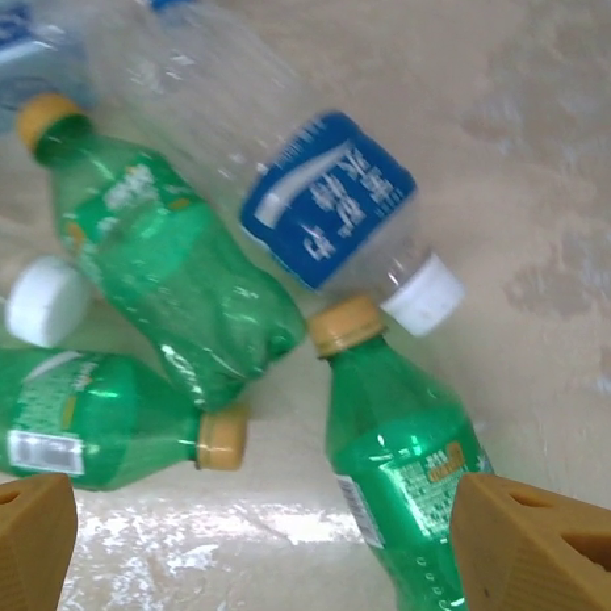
Copying the photo's arrangement of the yellow cap at (x=351, y=321) and the green bottle at (x=95, y=418) onto a shelf, which side would the yellow cap at (x=351, y=321) occupy, right or left? Answer: Right
Does a push to the left in the image carry the yellow cap at (x=351, y=321) toward or away from the green bottle at (x=95, y=418)? Answer: Toward
